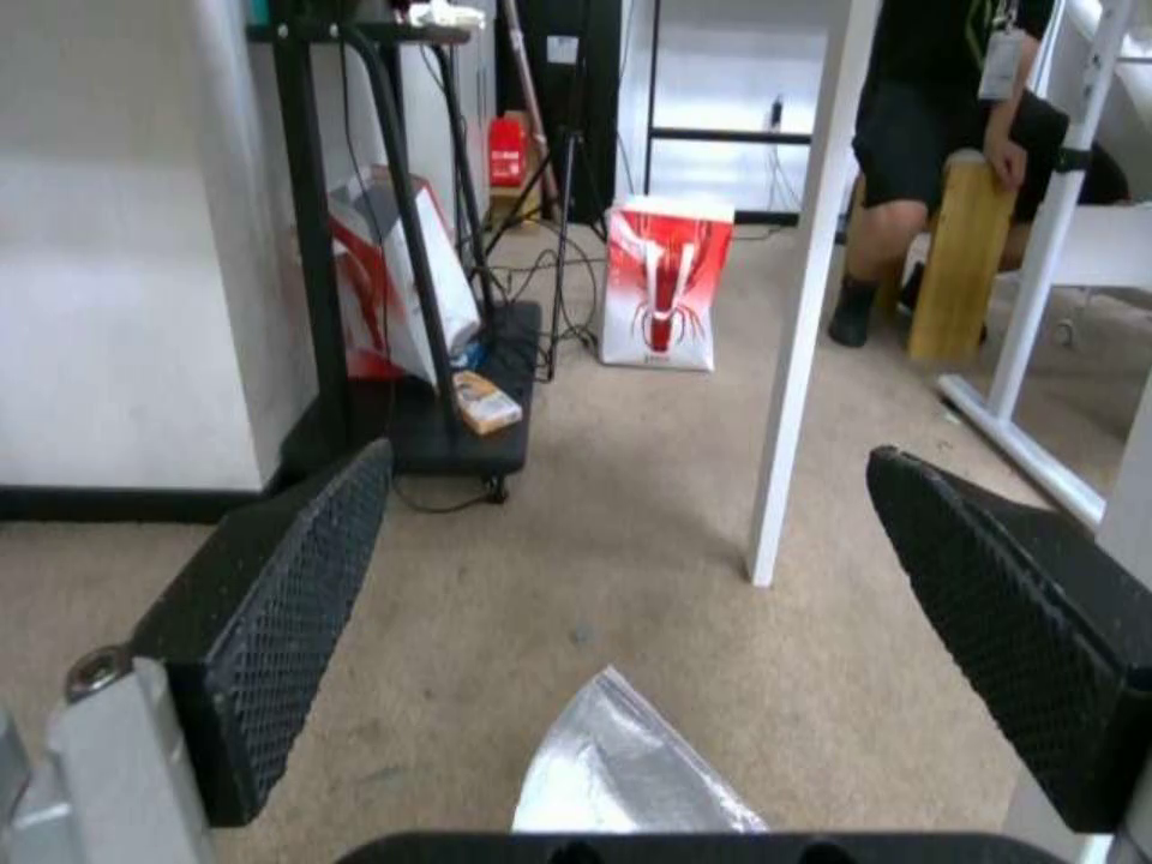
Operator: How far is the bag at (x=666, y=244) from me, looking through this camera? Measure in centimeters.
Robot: ~139.9 centimeters
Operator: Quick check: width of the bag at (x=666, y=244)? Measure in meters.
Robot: ~0.264 meters
